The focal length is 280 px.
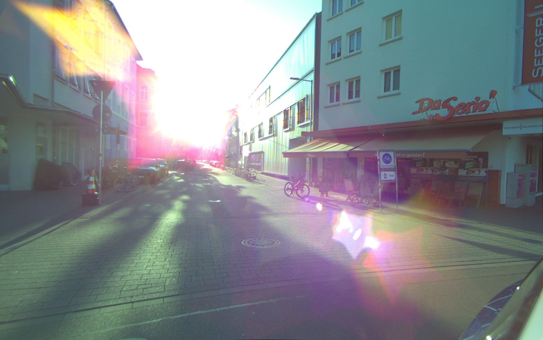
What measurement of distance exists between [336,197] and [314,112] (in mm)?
8156

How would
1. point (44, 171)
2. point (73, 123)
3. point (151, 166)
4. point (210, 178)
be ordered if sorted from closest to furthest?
point (44, 171) → point (73, 123) → point (151, 166) → point (210, 178)

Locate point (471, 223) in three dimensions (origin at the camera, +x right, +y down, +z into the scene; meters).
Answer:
(5.74, 1.53, 7.93)

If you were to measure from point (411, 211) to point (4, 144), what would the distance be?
51.5 ft

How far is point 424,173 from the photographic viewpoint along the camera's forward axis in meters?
13.4

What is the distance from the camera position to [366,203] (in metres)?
11.6

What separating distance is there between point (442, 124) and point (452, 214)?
513 centimetres

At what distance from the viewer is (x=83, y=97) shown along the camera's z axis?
1673 centimetres

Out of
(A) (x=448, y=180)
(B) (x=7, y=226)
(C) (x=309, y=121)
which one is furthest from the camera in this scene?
(C) (x=309, y=121)

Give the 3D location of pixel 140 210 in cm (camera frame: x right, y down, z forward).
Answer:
(-403, 132, 890)

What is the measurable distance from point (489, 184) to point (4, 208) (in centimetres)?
1673

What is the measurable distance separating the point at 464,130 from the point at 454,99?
6.10 ft

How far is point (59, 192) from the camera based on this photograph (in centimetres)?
1137

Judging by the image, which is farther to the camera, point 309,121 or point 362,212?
point 309,121

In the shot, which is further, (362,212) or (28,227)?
(362,212)

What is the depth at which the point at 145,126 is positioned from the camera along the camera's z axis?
3909 cm

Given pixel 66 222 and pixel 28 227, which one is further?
pixel 66 222

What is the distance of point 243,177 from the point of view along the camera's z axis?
93.0 feet

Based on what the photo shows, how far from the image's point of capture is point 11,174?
11097 mm

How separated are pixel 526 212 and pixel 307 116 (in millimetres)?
13820

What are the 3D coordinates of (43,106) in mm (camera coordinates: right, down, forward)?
(-10052, -2611, 12559)

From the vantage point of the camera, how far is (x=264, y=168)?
3471cm

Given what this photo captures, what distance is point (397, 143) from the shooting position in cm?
1252
